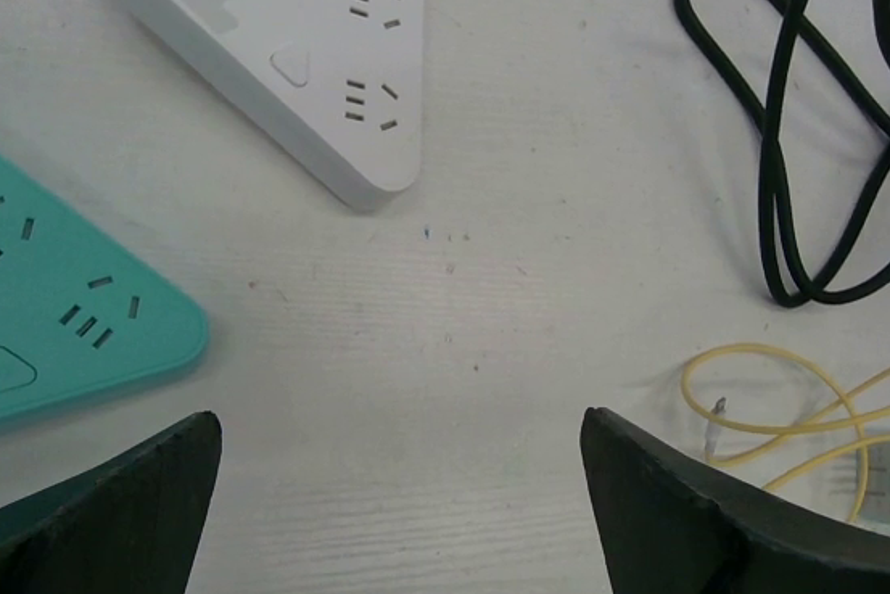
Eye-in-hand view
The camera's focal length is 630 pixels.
| the white socket adapter offset from gripper (L/R) | left 4 centimeters |
| the power strip at 37,316 left/right from fingers | left 12 centimeters |
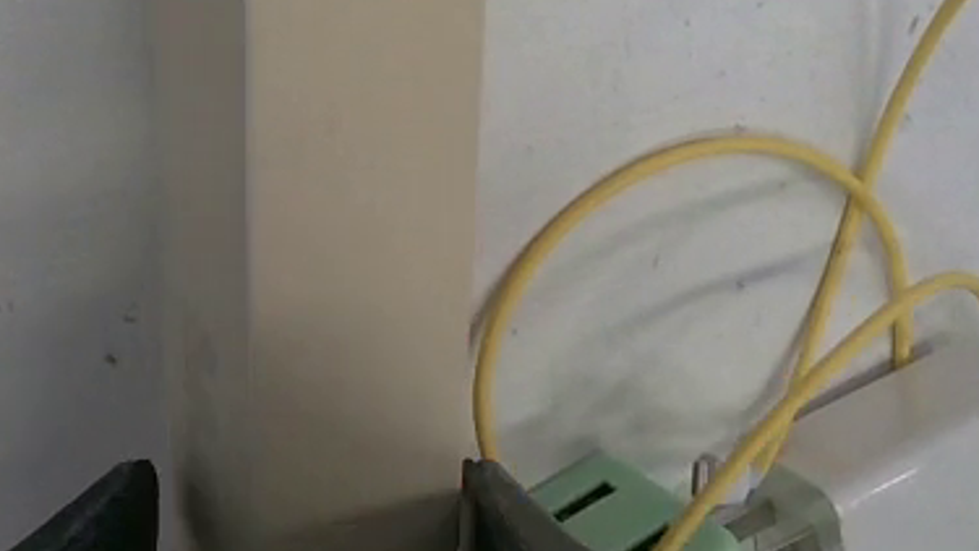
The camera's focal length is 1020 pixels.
| the teal plug at 606,505 offset from gripper (L/R) | right 5 centimeters |
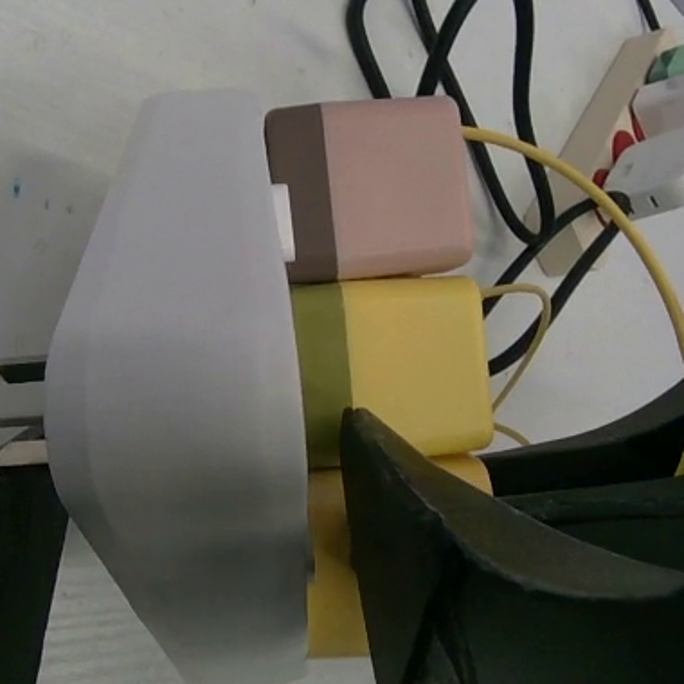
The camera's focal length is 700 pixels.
| the power strip offset from gripper (L/R) | right 22 centimeters |
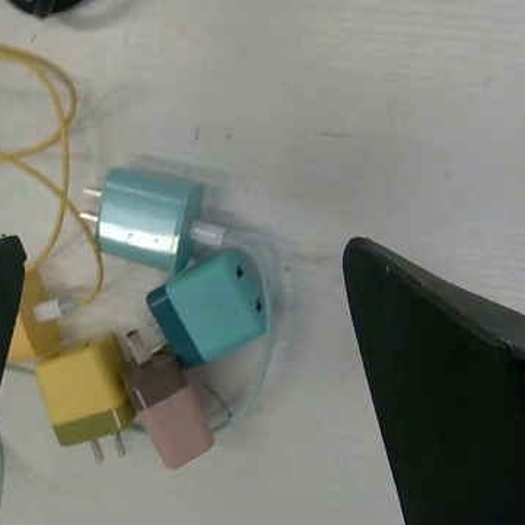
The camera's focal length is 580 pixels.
| the yellow USB plug at 80,382 offset from gripper (L/R) | left 5 centimeters |
